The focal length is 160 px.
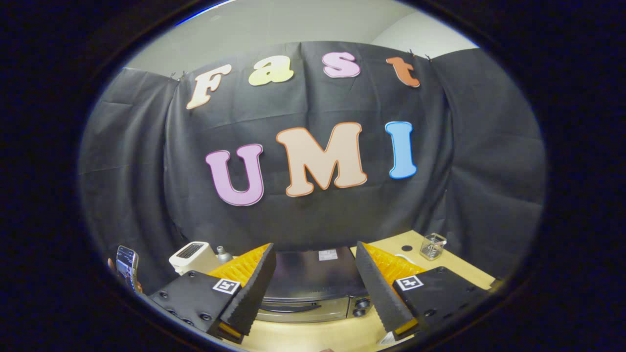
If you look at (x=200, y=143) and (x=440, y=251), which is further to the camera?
(x=200, y=143)

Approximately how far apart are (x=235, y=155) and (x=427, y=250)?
3.148 feet

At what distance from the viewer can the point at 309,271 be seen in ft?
1.054

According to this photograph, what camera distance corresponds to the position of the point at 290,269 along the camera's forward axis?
1.091 ft

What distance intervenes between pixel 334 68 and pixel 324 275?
951 millimetres

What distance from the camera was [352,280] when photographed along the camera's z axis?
0.266m

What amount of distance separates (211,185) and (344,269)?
69.9 centimetres

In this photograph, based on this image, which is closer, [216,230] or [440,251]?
[440,251]

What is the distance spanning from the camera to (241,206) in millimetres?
678

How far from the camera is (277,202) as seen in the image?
26.88 inches

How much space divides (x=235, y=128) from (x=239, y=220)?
0.494 meters

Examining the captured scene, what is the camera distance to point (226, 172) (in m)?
0.655

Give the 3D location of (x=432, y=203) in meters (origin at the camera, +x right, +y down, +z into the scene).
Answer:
(0.681, 0.140, 0.755)

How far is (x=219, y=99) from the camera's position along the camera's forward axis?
0.603 meters

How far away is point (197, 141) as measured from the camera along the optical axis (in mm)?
623

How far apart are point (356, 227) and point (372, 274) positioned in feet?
2.217

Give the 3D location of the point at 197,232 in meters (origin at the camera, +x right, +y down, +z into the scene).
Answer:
(-0.666, 0.326, 0.675)

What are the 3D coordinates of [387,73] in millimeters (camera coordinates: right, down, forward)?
(389, -688, 617)

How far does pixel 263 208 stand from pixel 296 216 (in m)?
0.154

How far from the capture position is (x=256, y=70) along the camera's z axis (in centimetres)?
59.3
